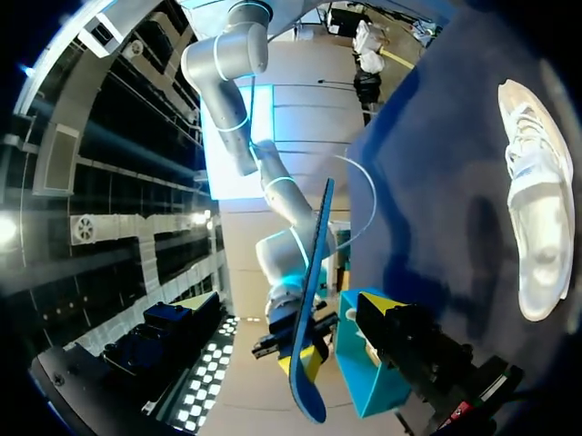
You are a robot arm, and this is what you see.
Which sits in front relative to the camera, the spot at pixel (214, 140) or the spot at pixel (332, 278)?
spot at pixel (214, 140)

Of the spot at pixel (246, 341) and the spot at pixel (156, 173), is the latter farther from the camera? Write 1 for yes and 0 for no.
1

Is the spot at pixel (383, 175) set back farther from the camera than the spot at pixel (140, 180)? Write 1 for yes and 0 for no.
0

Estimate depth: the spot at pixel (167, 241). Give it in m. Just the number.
4.77

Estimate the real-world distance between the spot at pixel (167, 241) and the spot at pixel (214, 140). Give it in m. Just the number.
4.51

